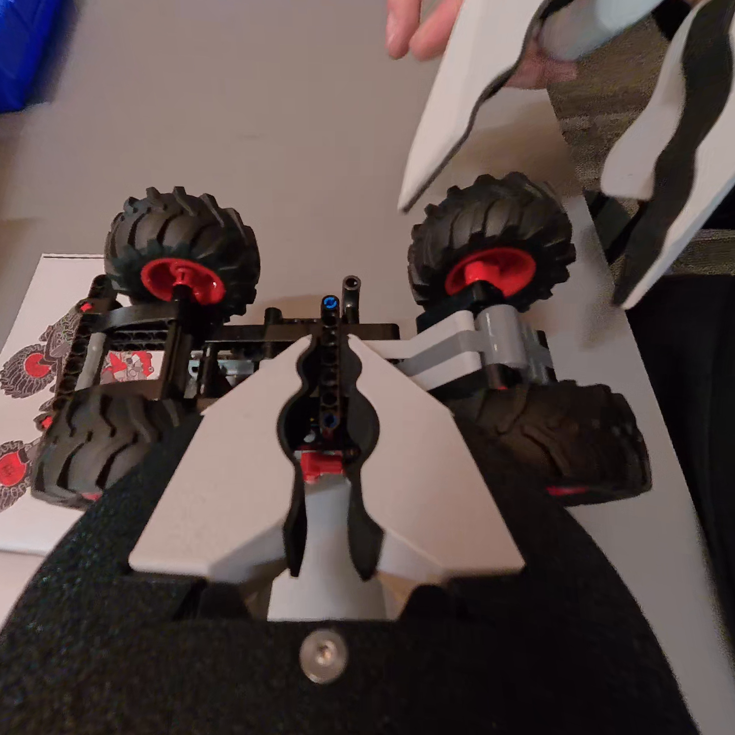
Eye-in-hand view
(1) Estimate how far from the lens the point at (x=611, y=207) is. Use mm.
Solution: Approximately 475 mm
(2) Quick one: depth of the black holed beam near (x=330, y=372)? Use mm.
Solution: Approximately 137 mm
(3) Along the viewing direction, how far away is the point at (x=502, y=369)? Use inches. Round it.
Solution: Approximately 5 in
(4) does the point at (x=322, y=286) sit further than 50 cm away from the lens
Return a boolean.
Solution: False
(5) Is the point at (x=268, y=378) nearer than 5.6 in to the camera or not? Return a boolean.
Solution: True
